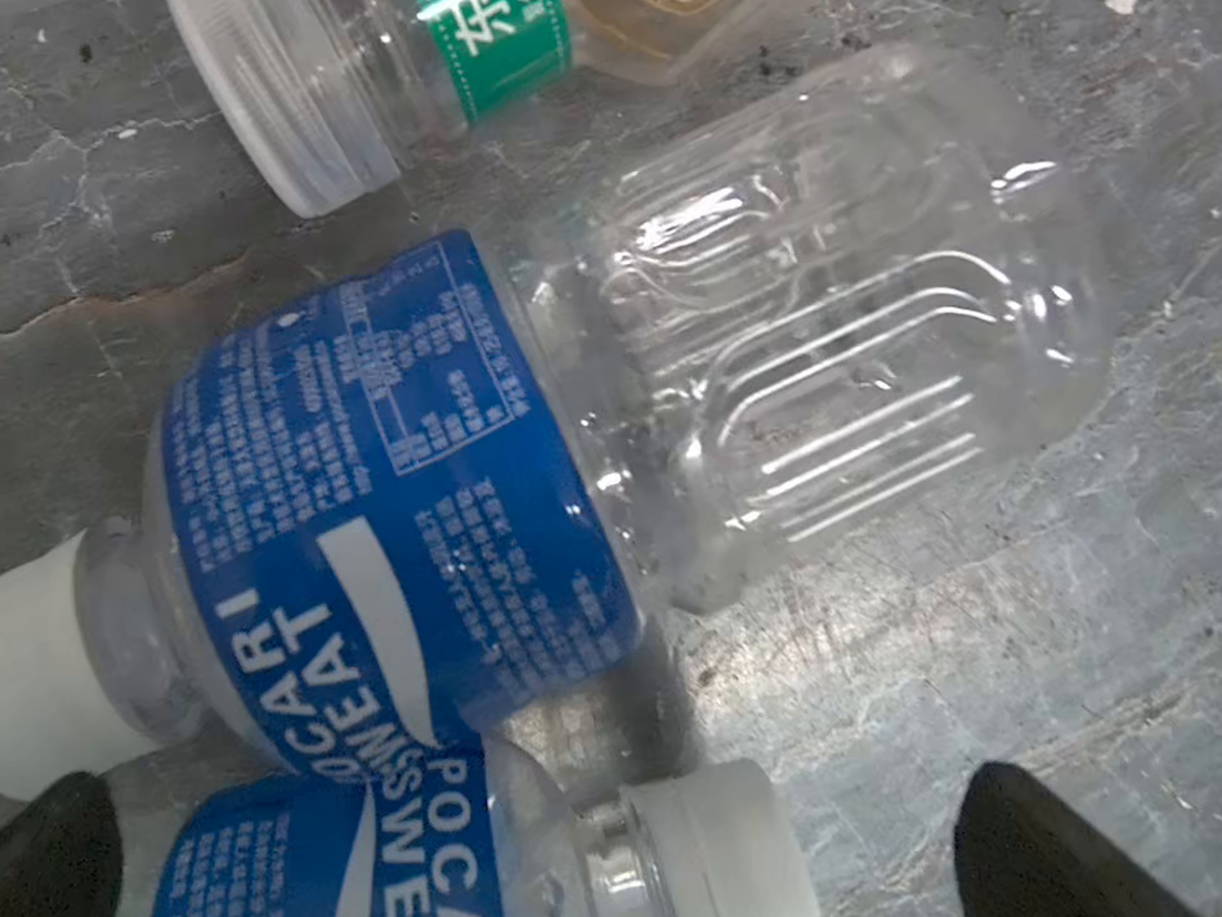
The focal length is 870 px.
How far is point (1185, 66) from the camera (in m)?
0.177
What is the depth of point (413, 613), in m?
0.101
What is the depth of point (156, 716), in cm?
11.5
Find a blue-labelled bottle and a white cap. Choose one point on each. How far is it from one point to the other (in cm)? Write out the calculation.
Blue-labelled bottle: pixel (520, 444), depth ~ 10.1 cm
White cap: pixel (726, 851), depth ~ 12.4 cm
Offset in the image plane ~ 6.4 cm
Depth offset = 12.4 - 10.1 = 2.3 cm
Total distance = sqrt(offset in the image plane**2 + depth offset**2) = sqrt(6.4**2 + 2.3**2) = 6.8 cm
